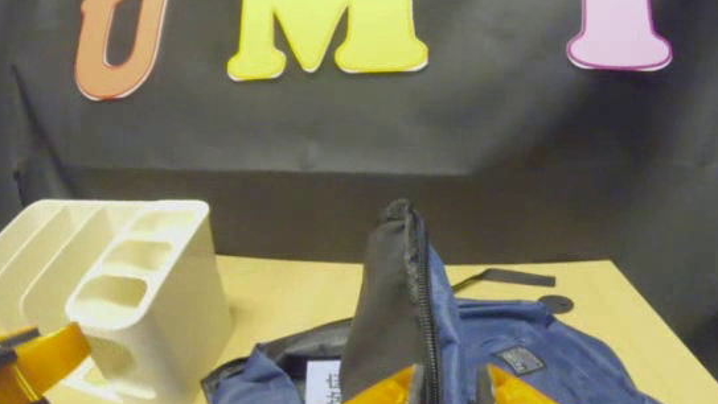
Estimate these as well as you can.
Q: In the actual world, the bookshelf at pixel 119,297 is how far from the bag at pixel 579,391?
A: Around 0.471 m.
Q: In the actual world, the point at 628,122 is how far from the point at 277,280?
A: Around 0.630 m.
Q: In the actual world, the point at 659,229 is how far from the point at 598,126?
A: Around 0.234 m.
